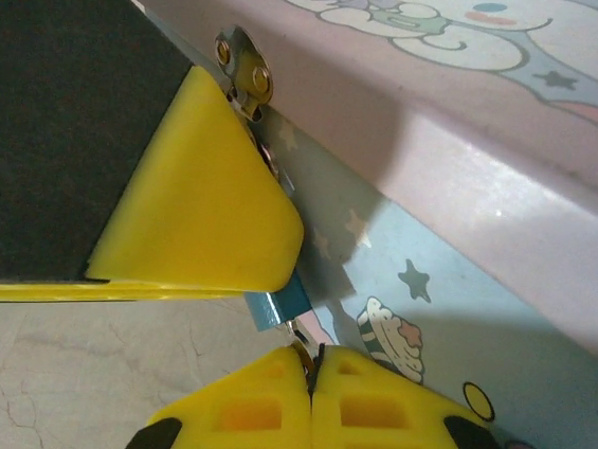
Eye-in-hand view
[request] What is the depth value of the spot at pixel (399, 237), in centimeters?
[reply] That's 6.9 cm.
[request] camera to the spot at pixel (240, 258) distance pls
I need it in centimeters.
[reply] Somewhere near 7.0 cm.
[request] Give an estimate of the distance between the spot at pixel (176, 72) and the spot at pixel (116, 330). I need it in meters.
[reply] Just about 0.169 m.
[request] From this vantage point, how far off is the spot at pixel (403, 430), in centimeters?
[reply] It's roughly 6.1 cm from the lens.
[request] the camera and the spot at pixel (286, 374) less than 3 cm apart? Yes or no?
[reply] no
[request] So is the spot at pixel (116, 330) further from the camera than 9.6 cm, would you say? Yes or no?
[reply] yes
